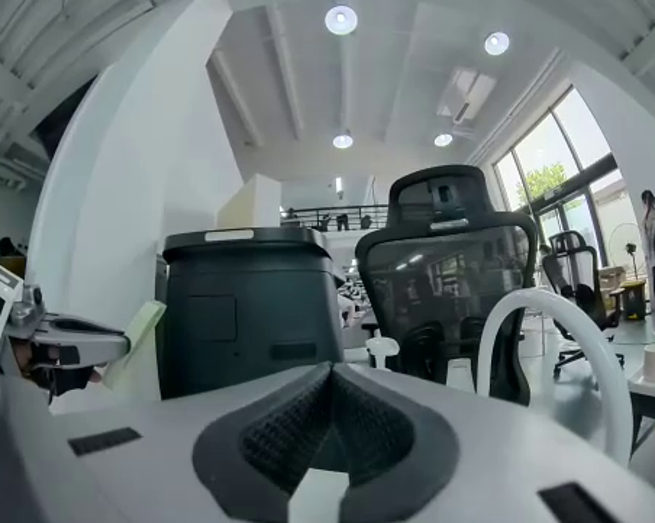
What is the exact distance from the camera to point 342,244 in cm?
633.7

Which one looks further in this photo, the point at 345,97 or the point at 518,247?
the point at 345,97

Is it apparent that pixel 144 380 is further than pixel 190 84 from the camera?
No

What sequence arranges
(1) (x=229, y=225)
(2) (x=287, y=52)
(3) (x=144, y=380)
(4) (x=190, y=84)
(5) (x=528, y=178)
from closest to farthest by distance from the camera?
1. (3) (x=144, y=380)
2. (4) (x=190, y=84)
3. (1) (x=229, y=225)
4. (2) (x=287, y=52)
5. (5) (x=528, y=178)

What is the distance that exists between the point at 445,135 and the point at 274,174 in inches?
208.40

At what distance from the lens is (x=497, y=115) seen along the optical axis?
13.490 feet

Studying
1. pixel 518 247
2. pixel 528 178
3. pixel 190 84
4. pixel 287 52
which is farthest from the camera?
pixel 528 178

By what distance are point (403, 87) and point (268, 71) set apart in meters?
3.491

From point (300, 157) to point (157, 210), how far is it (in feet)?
22.969

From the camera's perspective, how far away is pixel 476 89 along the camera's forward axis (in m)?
3.815

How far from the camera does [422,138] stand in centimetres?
639.6

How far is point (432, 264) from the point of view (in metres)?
0.564

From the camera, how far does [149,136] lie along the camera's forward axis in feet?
1.482

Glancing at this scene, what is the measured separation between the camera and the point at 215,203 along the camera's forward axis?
2546 mm

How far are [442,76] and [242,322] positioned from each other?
6.759m

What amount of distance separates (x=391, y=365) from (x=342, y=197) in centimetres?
701.4

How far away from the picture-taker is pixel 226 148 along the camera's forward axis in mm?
2788

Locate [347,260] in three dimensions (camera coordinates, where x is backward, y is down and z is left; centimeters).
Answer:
(-706.7, -4.4, -63.7)

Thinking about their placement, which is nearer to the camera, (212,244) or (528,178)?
(212,244)

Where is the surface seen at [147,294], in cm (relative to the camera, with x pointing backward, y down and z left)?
(-47.1, 8.9, 46.5)

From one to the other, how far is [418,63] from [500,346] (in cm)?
620.8

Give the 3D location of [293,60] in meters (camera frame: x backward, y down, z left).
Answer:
(-4.081, -4.831, 0.840)

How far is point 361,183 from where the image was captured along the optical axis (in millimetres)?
7098
